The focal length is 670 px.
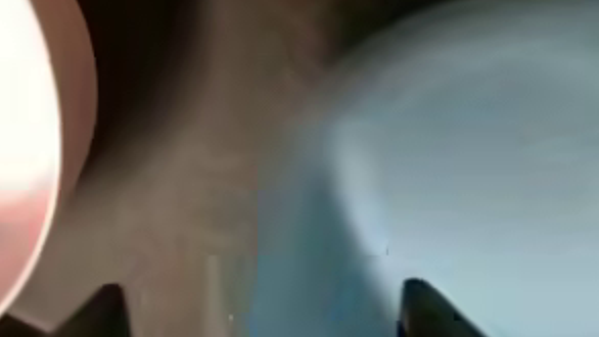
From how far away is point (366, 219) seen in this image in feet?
0.524

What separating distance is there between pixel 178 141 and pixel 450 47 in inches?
2.75

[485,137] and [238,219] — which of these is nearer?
[485,137]

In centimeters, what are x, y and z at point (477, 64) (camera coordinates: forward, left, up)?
(14.6, -3.9, 2.3)

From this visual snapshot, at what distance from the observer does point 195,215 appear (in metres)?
0.173

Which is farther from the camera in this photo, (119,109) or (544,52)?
(119,109)

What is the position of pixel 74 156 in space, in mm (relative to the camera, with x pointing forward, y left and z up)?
(139, 48, 3)

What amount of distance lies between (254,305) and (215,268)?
1.4 centimetres

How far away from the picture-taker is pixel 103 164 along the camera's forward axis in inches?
6.75

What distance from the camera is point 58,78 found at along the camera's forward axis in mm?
119

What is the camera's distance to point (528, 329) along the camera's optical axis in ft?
0.529

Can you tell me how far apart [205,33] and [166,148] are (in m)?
0.031

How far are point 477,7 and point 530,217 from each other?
0.160ft

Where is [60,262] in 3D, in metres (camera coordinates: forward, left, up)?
(0.181, 0.066, -0.026)

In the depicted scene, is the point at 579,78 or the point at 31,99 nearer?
the point at 579,78

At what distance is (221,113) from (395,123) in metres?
0.043

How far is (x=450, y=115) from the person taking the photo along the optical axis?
0.149 m

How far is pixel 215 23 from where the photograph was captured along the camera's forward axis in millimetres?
157

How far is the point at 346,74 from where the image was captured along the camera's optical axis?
158 mm

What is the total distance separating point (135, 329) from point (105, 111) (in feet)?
0.202

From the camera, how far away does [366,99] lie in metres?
0.157
